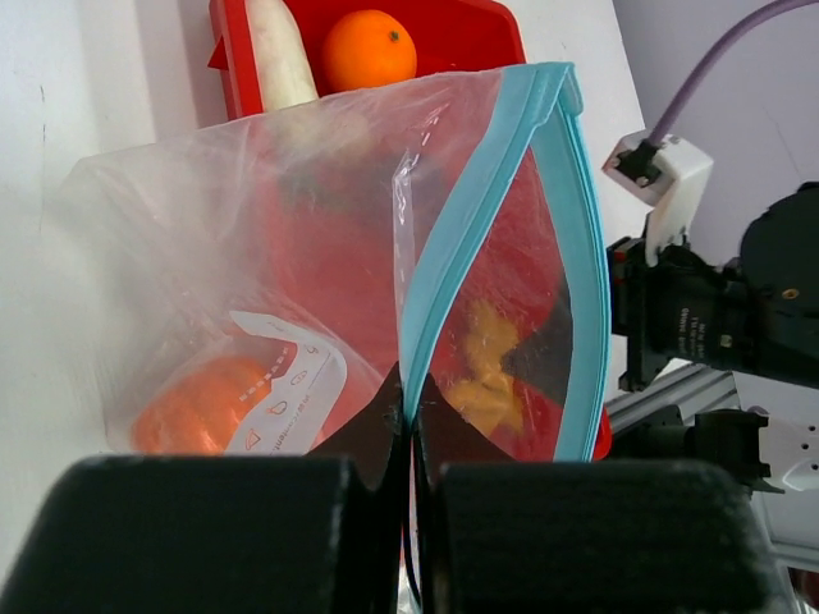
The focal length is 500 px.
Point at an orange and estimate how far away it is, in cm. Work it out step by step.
Location: (367, 47)
Endpoints: (322, 55), (412, 43)
Size in pixels = √((412 − 322)² + (55 − 43)²) = 91 px
True size ≈ 7.4 cm
Distance from the camera = focal length × true size / size in pixels = 500 × 7.4 / 91 = 40.7 cm
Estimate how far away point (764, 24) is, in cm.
72.3
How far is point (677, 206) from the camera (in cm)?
29.2
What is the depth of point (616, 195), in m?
0.70
